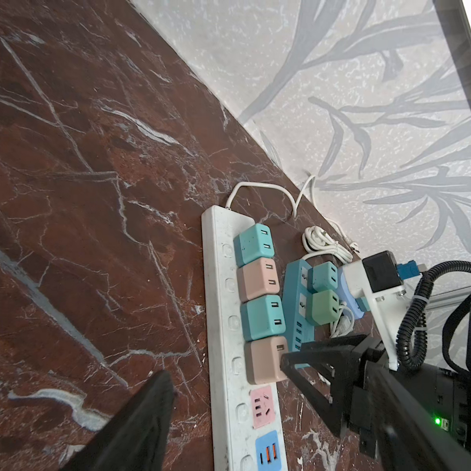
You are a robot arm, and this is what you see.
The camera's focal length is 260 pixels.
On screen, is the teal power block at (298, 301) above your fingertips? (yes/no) Yes.
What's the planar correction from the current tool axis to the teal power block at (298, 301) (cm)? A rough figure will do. Go 5 cm to the right and 19 cm down.
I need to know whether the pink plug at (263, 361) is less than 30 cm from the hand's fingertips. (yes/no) yes
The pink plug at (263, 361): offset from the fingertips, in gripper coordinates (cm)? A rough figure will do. In the end effector's own frame, reaching the pink plug at (263, 361) takes a move of 1 cm to the left, 15 cm down and 13 cm forward.
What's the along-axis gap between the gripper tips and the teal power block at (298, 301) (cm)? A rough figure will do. Looks like 27 cm.
